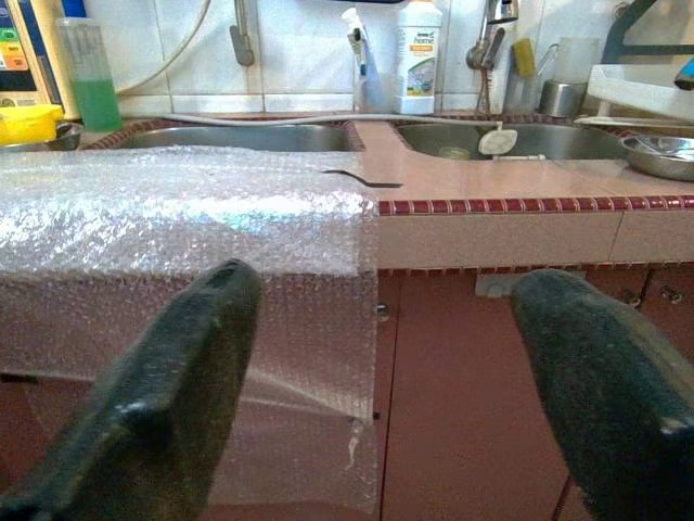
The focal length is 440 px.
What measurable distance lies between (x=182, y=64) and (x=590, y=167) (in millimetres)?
773

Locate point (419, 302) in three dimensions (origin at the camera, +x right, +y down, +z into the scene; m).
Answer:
(0.093, 0.061, 0.563)

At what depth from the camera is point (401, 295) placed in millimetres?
555

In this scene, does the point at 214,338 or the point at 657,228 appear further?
the point at 657,228

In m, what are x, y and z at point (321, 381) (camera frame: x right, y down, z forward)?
(-0.031, 0.149, 0.513)

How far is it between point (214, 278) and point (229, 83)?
919 millimetres

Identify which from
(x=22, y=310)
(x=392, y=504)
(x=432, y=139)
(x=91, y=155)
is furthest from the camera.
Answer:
(x=432, y=139)

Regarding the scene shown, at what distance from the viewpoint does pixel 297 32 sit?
2.862 ft

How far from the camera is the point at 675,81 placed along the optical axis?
0.65m

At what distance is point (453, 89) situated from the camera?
3.086 feet

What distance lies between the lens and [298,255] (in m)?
0.43

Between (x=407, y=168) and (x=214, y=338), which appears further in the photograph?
(x=407, y=168)

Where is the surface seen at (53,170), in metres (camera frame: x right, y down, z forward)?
(-0.328, -0.094, 0.480)

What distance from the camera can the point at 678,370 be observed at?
0.200 feet

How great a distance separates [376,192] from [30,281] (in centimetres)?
36.0

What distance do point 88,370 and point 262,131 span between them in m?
0.53

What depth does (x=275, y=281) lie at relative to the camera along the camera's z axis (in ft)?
1.42

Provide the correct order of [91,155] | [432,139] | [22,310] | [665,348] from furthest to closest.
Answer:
1. [432,139]
2. [91,155]
3. [22,310]
4. [665,348]

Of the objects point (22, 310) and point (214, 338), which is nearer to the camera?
point (214, 338)

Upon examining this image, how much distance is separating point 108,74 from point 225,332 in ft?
2.72

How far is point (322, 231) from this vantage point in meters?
0.43

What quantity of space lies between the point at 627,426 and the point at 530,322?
0.108 feet

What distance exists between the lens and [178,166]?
492 millimetres
